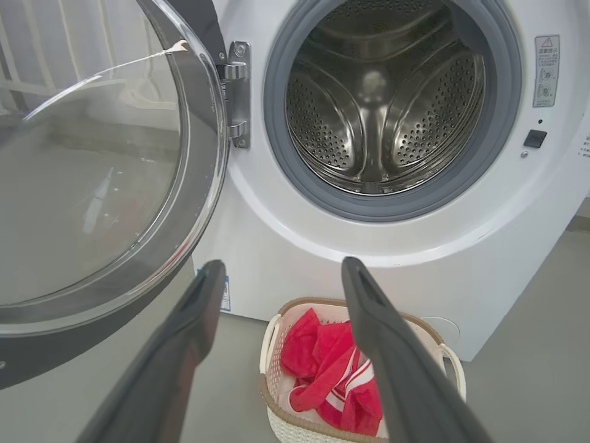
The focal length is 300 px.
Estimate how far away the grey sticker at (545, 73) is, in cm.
33.3
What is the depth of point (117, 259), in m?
0.309
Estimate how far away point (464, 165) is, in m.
0.413
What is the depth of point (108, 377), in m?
0.512
